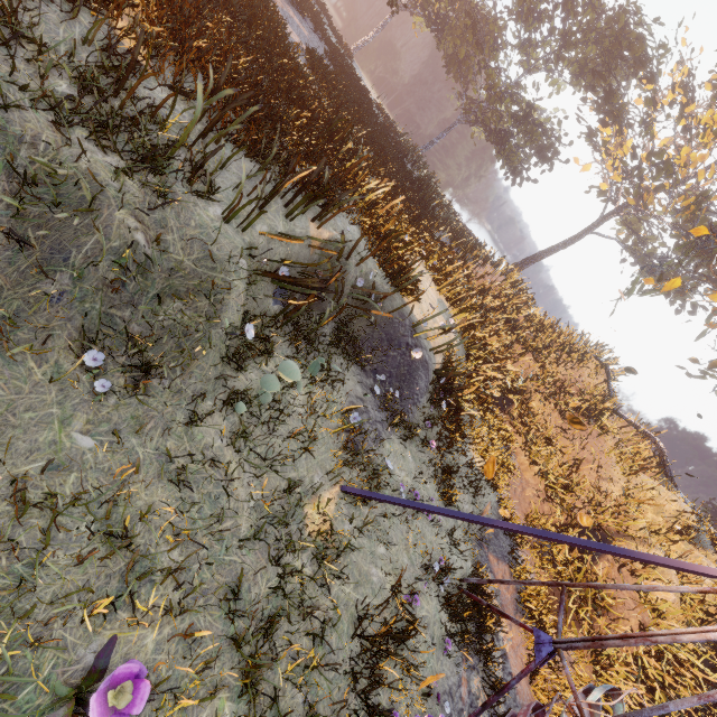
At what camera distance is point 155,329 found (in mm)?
4227

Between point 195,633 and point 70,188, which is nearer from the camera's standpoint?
point 195,633

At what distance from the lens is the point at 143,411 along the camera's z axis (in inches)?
160

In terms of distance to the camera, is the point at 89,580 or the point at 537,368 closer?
the point at 89,580

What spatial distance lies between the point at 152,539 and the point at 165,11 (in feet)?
25.3

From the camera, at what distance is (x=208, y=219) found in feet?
15.8

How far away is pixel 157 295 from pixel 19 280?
1.23 metres

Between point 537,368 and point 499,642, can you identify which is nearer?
point 499,642

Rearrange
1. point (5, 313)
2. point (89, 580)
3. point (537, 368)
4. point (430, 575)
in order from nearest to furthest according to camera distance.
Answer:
point (89, 580) < point (5, 313) < point (430, 575) < point (537, 368)

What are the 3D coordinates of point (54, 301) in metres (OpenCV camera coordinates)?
(-3.02, -0.56, 3.56)

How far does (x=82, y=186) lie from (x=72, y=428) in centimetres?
245

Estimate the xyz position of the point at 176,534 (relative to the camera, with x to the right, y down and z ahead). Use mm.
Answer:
(-1865, 1807, 3672)

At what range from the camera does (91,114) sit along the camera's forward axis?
12.7 ft

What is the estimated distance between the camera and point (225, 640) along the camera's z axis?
11.9ft

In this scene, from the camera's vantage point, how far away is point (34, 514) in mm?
2957

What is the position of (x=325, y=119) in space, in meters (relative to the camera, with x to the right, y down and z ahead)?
(-1.01, -7.28, 10.91)

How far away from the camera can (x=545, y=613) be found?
10.3 metres

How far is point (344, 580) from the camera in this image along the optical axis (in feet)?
15.8

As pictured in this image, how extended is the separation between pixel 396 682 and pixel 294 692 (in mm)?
1910

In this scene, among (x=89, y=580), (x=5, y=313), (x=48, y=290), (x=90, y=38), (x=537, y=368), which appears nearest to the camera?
(x=89, y=580)

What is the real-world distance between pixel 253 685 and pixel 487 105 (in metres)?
41.7

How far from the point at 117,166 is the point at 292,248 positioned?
10.9ft

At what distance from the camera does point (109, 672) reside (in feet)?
9.44
